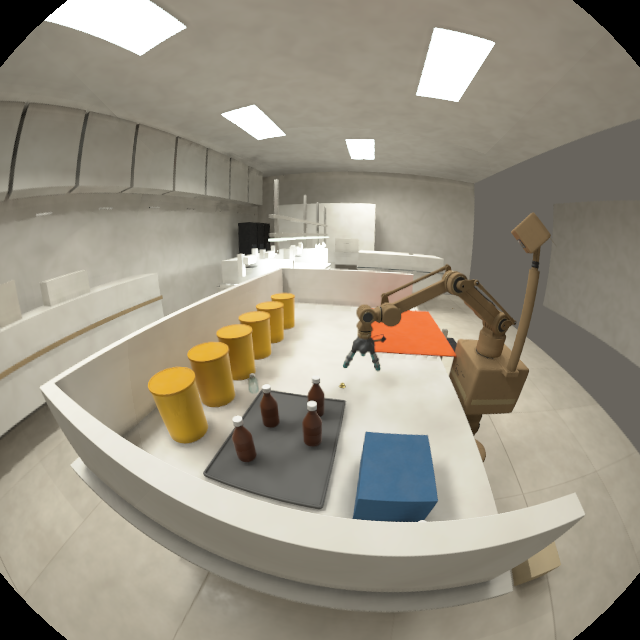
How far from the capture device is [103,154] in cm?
172.4

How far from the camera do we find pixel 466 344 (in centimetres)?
120.7

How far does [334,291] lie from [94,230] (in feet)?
11.34

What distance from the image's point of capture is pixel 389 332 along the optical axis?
5.264 feet

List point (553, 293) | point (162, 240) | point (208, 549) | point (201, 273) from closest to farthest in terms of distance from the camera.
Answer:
point (208, 549) < point (162, 240) < point (201, 273) < point (553, 293)

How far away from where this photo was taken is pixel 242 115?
2.63 m

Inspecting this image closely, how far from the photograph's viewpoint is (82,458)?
0.42 metres

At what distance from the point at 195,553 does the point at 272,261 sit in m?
2.99

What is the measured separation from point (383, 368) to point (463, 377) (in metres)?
0.45

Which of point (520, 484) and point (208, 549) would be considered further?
point (520, 484)

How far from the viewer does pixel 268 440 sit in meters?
0.73

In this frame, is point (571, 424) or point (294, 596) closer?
point (294, 596)

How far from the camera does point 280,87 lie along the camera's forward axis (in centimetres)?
202.4

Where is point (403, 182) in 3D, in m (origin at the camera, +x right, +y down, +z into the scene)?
(2.430, -4.002, 6.098)

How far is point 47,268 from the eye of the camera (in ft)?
5.29

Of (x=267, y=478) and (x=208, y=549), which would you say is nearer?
(x=208, y=549)

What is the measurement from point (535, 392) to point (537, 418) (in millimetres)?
565

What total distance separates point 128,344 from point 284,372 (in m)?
0.71

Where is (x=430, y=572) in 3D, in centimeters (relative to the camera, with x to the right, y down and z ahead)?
(16.0, 36.6, 19.2)

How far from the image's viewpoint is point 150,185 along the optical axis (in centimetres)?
270.3

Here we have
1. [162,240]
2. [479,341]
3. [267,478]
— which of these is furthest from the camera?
[162,240]

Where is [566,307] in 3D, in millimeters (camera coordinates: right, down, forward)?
(7588, -385, 4830)

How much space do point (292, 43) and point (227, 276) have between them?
298.5cm
